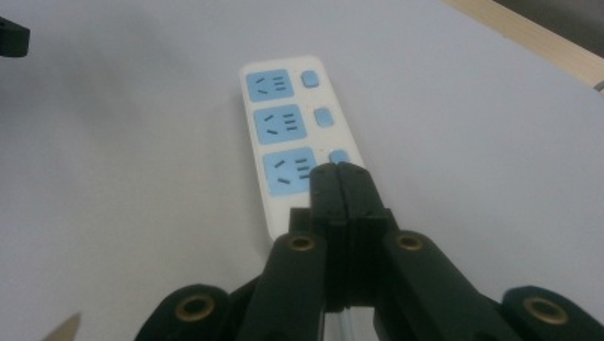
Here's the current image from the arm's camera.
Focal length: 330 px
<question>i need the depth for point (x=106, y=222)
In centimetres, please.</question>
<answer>That's 22.5 centimetres.</answer>
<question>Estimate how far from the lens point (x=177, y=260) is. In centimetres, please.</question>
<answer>Approximately 21.2 centimetres.</answer>
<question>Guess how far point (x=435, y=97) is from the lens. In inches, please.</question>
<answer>Looks like 11.7 inches.</answer>
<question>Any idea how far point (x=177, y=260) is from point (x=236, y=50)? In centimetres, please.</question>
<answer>21.1 centimetres</answer>
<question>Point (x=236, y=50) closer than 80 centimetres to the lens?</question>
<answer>yep</answer>
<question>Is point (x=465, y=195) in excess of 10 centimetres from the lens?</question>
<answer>yep</answer>
